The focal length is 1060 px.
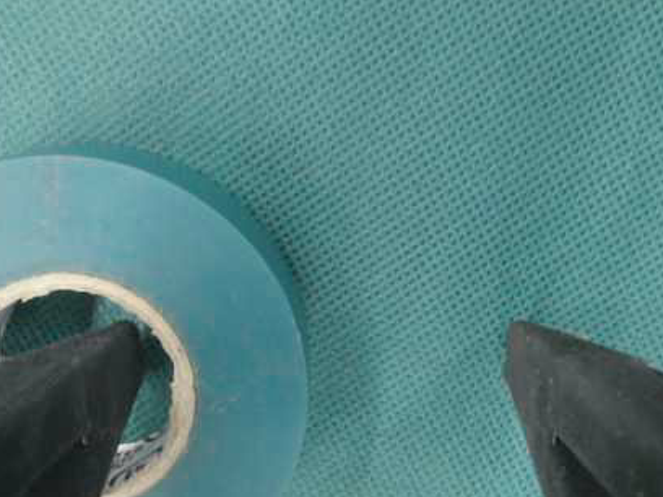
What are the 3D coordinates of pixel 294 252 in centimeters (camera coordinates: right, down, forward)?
(-0.6, 0.1, 16.6)

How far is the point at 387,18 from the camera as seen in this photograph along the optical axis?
159 mm

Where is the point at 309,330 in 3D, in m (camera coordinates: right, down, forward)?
(-0.003, 0.013, 0.167)

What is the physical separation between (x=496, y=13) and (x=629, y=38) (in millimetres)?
20

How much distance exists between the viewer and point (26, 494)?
12.7cm

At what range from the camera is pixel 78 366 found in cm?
13.2

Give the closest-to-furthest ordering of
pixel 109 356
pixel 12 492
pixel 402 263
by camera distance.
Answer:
1. pixel 12 492
2. pixel 109 356
3. pixel 402 263

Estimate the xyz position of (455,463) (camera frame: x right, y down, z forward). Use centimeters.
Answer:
(2.0, 3.5, 17.1)

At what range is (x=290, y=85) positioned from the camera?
0.16 metres

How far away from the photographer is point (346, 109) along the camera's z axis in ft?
0.53

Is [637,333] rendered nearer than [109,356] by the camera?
No

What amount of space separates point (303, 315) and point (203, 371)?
0.02m

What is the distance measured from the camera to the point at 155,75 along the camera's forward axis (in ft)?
0.53

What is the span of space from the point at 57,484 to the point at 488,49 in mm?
88

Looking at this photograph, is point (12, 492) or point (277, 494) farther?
point (277, 494)

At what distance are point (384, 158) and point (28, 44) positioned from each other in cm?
5.6

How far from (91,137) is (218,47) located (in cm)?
2.4

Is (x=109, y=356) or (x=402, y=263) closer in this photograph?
(x=109, y=356)

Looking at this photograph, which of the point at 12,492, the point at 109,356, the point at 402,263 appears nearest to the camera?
the point at 12,492

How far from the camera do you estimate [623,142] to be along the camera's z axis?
16.2cm

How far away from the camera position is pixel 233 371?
153 millimetres

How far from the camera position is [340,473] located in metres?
0.17

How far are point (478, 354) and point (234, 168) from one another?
0.05 metres
